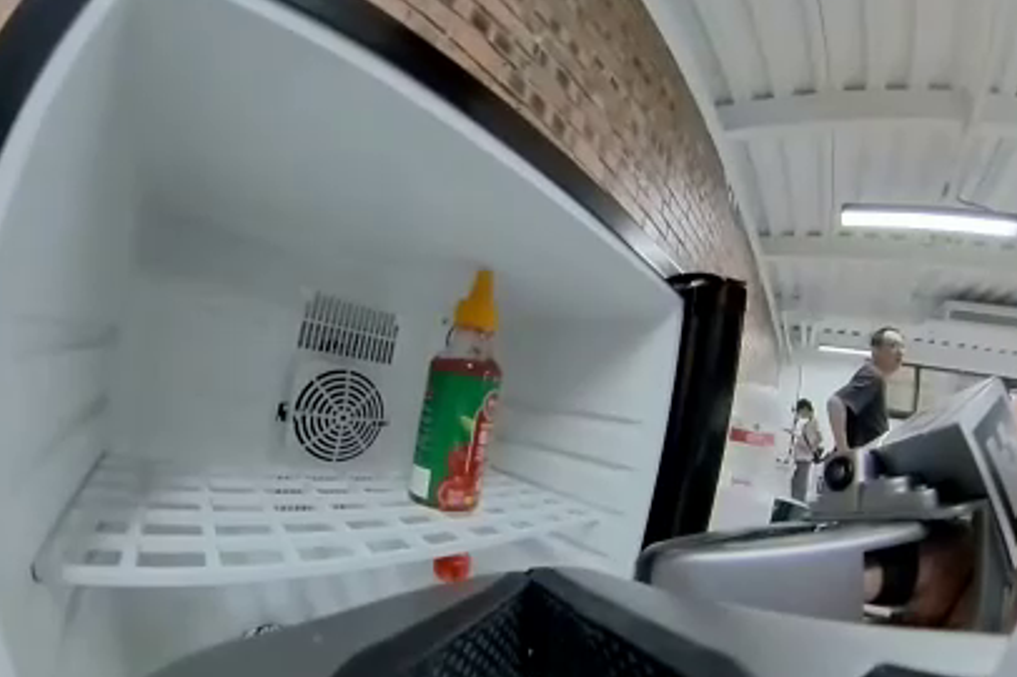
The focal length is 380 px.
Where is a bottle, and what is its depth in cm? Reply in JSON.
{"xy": [462, 374], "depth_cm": 25.6}
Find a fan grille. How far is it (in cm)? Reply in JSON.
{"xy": [339, 414], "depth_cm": 33.1}
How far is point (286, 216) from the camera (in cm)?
22.3
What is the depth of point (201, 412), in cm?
24.2
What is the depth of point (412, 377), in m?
0.388
